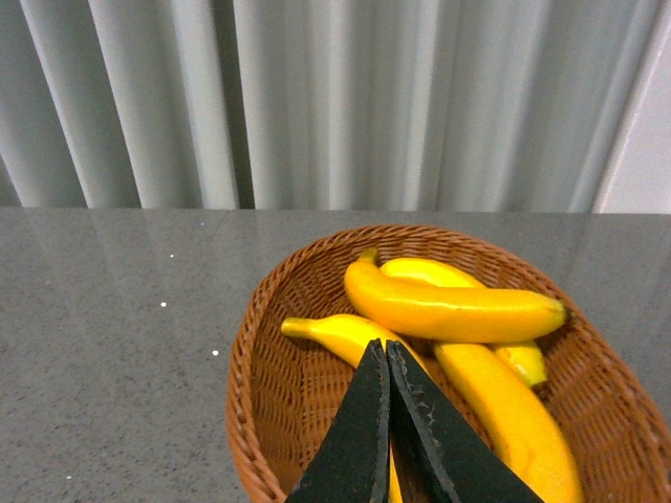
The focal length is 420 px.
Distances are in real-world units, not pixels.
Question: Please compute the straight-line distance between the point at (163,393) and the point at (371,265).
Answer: 20.6 centimeters

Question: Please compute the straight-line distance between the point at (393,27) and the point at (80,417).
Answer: 54.9 centimeters

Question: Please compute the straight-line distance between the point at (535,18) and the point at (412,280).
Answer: 38.7 centimeters

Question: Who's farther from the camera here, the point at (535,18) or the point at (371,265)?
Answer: the point at (535,18)

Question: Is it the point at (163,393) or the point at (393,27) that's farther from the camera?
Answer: the point at (393,27)

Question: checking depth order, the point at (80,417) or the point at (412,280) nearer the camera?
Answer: the point at (80,417)

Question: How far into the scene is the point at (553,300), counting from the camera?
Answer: 30.9 centimeters

